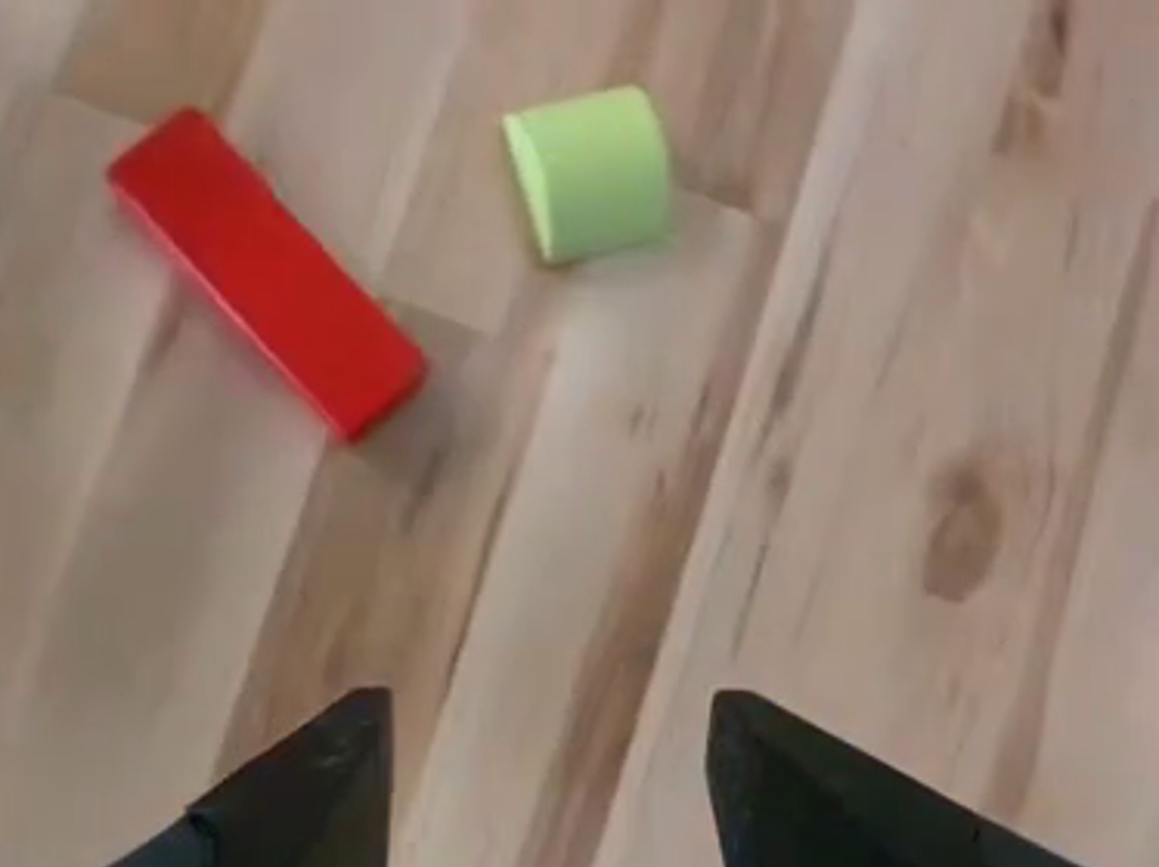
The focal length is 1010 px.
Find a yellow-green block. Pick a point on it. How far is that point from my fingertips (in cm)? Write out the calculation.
Where the fingertips would meet: pixel (570, 742), depth ~ 11.0 cm
Yellow-green block: pixel (590, 156), depth ~ 21.7 cm
Forward = object depth - fingertip depth = 21.7 - 11.0 = 10.7 cm
Right of the fingertips ~ 1.4 cm
Down from the fingertips ~ -10.8 cm
Straight-line distance = sqrt(forward**2 + right**2 + down**2) = sqrt(10.7**2 + 1.4**2 + (-10.8)**2) = 15.3 cm
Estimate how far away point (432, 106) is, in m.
0.229
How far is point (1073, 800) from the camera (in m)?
0.242
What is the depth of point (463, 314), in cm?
22.8
